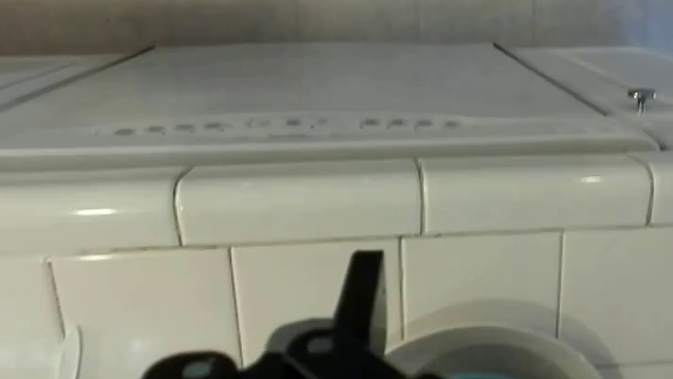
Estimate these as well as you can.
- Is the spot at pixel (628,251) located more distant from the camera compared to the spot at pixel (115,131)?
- No.
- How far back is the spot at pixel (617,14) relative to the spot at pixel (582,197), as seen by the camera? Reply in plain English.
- Depth-wise, the spot at pixel (617,14) exceeds the spot at pixel (582,197) by 31.3 inches.
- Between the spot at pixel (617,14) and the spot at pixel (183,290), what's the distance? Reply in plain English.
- The spot at pixel (617,14) and the spot at pixel (183,290) are 41.9 inches apart.
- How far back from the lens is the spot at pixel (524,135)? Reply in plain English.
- The camera sees the spot at pixel (524,135) at a depth of 21.0 inches.
